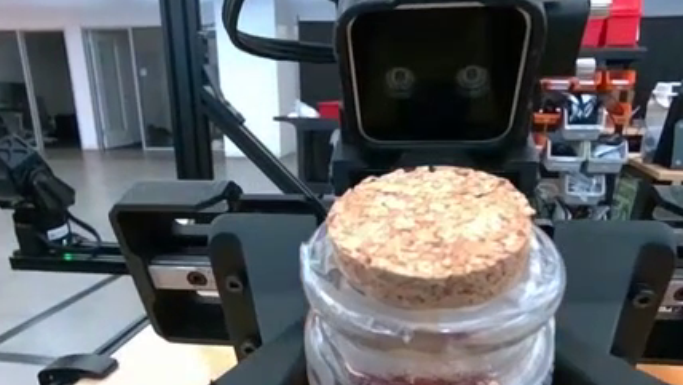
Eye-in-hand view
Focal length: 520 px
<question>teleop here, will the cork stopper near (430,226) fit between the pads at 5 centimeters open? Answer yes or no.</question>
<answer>Yes</answer>
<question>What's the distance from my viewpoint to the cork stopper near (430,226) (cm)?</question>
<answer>7.7</answer>
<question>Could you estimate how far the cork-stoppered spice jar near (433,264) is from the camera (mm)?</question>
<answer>70</answer>
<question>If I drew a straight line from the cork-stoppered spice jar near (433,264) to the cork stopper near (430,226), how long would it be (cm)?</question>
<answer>0.9</answer>
